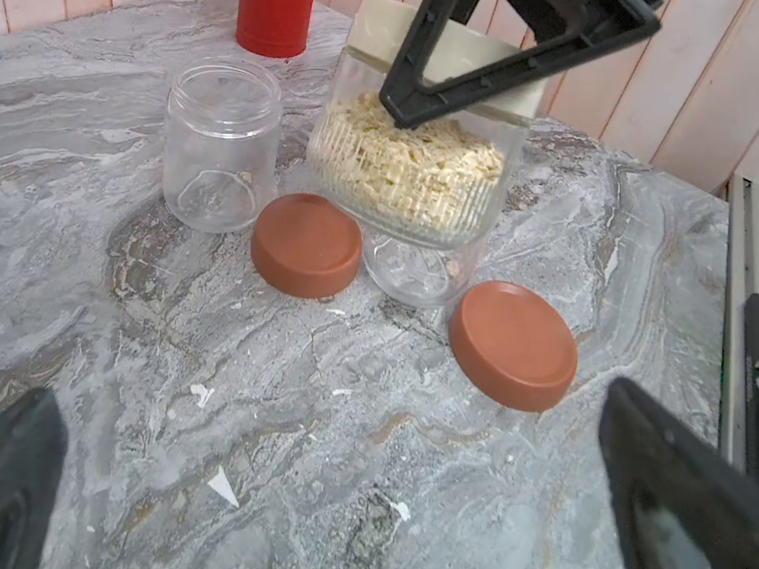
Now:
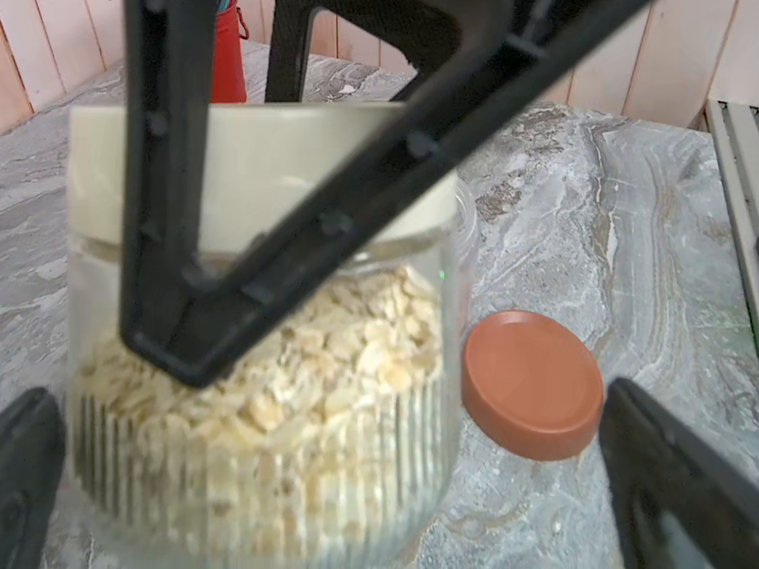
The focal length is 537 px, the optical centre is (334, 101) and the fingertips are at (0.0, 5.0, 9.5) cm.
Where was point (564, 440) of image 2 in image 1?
[532, 394]
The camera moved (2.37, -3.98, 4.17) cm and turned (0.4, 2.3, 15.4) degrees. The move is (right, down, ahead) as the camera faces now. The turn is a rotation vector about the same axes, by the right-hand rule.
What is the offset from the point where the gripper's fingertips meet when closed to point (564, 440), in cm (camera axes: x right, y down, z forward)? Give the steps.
In image 1: (532, 394)
Lens distortion: small
With the camera's turn undone = (532, 394) rotated by (-0.4, -2.3, -15.4) degrees = (579, 334)
Disparity in y = 334 − 440 = -106 px
Pixels from centre = 334 − 101 = 233 px
Depth = (focal length × move down − pixels from centre × move ahead) / disparity = (537 × (-3.98) − 233 × 4.17) / (-106) = (-2137.26 − 971.61) / (-106) = -3108.87 / (-106) = 29.3 cm
Right of the camera ≈ 12.6 cm
Down from the camera ≈ 17.3 cm
From the fingertips = (right, down, depth) − fingertips = (12.6, 17.3, 29.3) − (0.0, 5.0, 9.5) = (12.6, 12.3, 19.8) cm
Between the fingers? no
